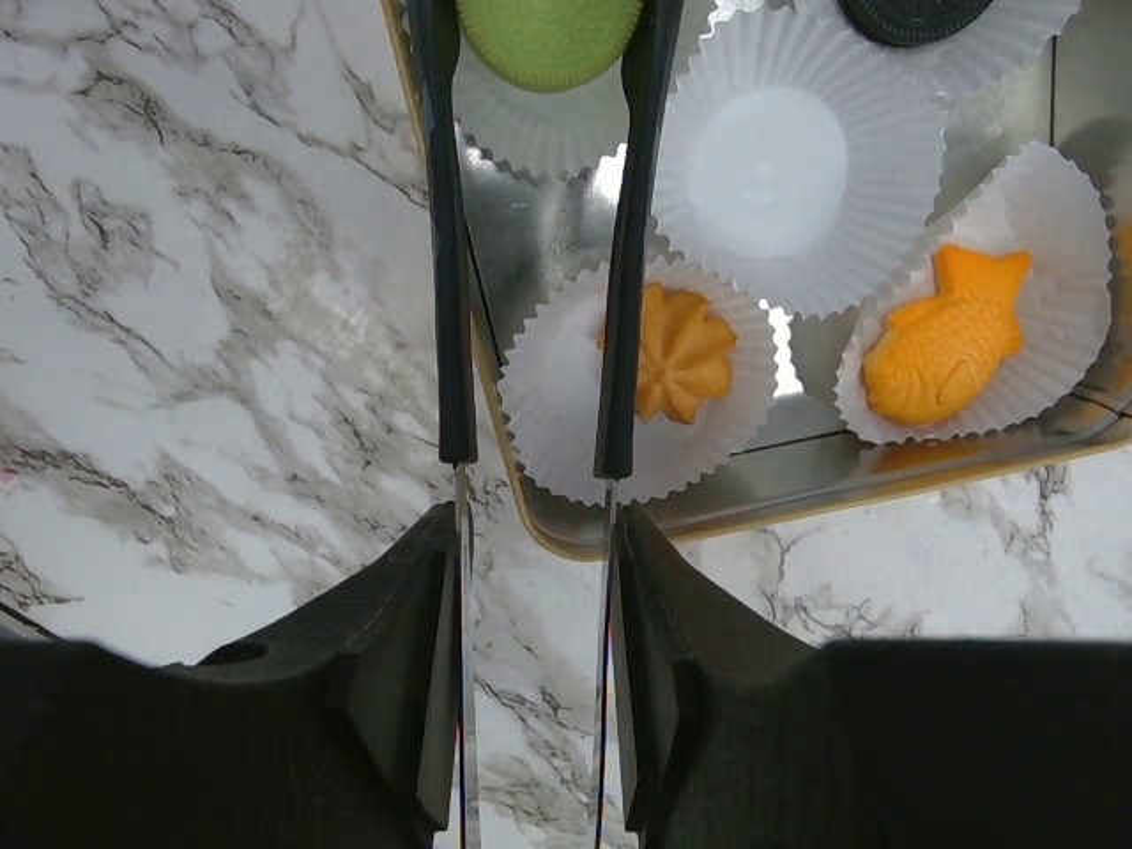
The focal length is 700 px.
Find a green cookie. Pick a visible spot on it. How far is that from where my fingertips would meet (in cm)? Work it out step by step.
Where the fingertips would meet: pixel (540, 521), depth: about 14.9 cm
Green cookie: pixel (549, 27), depth: about 12.6 cm
Ahead = object depth - fingertip depth = 12.6 - 14.9 = -2.3 cm
Right of the fingertips: about 0.3 cm
Down from the fingertips: about -9.3 cm
Straight-line distance = sqrt(ahead^2 + right^2 + down^2) = sqrt((-2.3)^2 + 0.3^2 + (-9.3)^2) = 9.6 cm
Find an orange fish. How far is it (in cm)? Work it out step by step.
Pixel: (945, 347)
Edge pixels: (888, 418), (1013, 253)
Span in pixels = sqrt((1013 - 888)^2 + (418 - 253)^2) = 207 px
Actual span: about 6.3 cm
Depth = focal length * actual span / span in pixels = 700 * 6.3 / 207 = 21.3 cm
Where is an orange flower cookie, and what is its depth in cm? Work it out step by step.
Pixel: (671, 349)
Edge pixels: (680, 421), (692, 291)
Span in pixels = sqrt((692 - 680)^2 + (421 - 291)^2) = 131 px
Actual span: about 4.1 cm
Depth = focal length * actual span / span in pixels = 700 * 4.1 / 131 = 21.9 cm
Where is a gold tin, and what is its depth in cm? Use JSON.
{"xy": [566, 533], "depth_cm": 20.2}
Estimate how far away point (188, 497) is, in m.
0.243
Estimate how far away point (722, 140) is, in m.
0.207
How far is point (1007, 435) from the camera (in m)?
0.212
